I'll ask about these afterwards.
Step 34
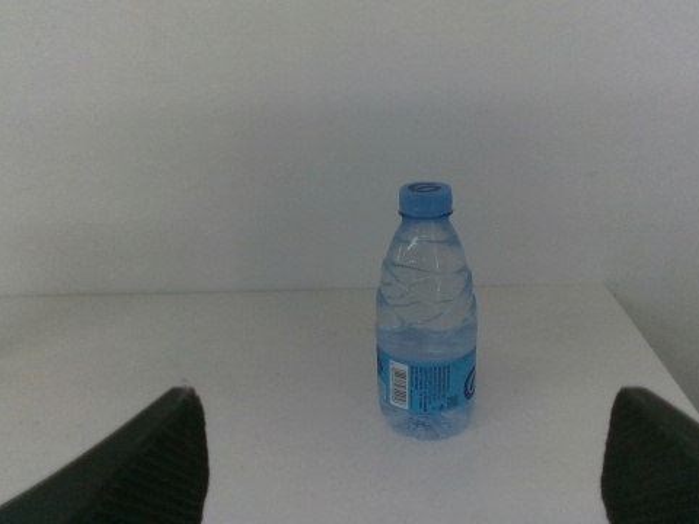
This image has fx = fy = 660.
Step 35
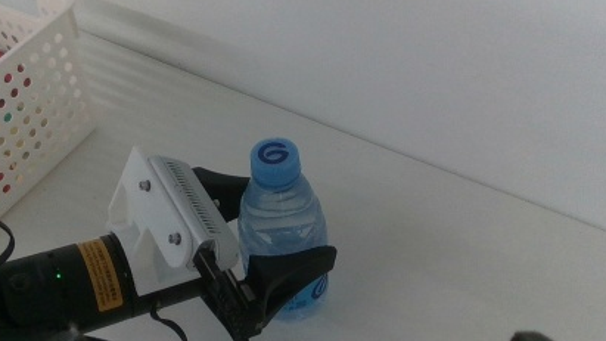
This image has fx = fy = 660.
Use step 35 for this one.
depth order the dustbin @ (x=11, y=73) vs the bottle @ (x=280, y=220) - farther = dustbin
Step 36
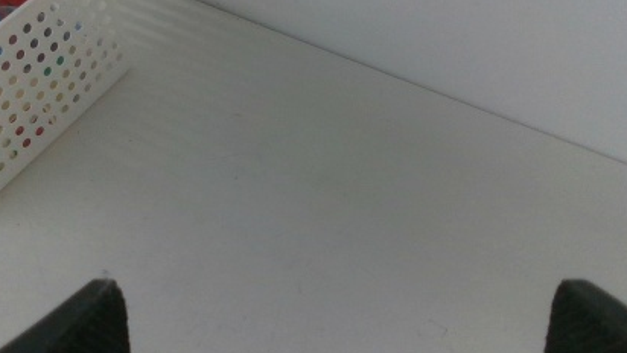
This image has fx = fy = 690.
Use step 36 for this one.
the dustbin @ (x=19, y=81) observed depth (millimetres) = 541
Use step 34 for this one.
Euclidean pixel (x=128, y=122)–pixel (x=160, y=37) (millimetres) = 81
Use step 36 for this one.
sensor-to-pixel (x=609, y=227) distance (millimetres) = 537
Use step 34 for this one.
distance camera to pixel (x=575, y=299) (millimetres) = 610
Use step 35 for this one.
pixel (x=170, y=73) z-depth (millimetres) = 733
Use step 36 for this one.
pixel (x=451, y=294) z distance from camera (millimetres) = 508
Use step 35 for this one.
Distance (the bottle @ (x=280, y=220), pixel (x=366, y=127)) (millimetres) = 235
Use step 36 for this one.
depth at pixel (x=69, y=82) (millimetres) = 599
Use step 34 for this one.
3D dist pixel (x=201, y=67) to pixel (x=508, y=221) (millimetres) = 305
